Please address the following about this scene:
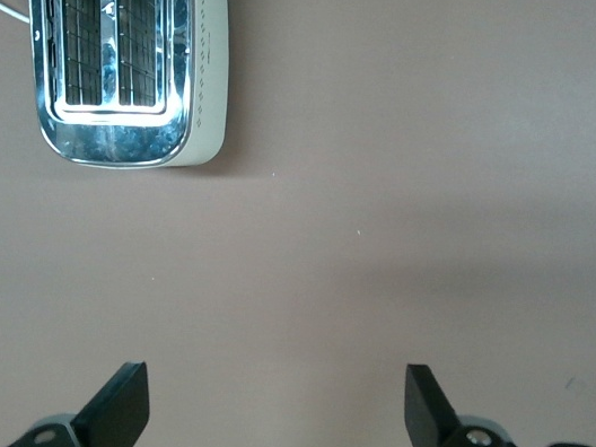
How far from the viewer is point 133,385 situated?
0.457 ft

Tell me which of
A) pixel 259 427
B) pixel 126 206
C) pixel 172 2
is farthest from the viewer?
pixel 259 427

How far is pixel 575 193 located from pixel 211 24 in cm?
50.7

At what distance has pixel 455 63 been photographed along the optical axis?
1.843 ft

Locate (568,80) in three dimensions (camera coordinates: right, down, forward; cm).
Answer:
(35.0, -18.5, 55.7)

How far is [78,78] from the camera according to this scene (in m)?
0.433

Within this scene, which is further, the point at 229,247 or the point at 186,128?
the point at 229,247

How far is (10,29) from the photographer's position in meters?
0.584

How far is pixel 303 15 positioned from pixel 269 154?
183 mm

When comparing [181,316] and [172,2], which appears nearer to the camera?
[172,2]

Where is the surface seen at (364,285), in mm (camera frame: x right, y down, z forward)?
(92, 86, 612)

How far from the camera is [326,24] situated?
56.3 centimetres

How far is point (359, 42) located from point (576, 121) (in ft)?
0.991

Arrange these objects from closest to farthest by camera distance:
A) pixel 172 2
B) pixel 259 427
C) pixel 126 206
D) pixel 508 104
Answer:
1. pixel 172 2
2. pixel 508 104
3. pixel 126 206
4. pixel 259 427

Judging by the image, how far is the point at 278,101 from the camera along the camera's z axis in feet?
1.904

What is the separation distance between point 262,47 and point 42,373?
0.573 meters

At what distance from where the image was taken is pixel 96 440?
0.116 metres

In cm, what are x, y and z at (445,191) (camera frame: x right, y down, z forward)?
(19.9, -4.3, 58.6)

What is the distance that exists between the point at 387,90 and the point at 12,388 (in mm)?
702

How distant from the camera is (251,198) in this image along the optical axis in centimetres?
60.1

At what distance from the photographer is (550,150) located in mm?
571

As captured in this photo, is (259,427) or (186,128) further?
(259,427)

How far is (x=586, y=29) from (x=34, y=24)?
63.2 cm
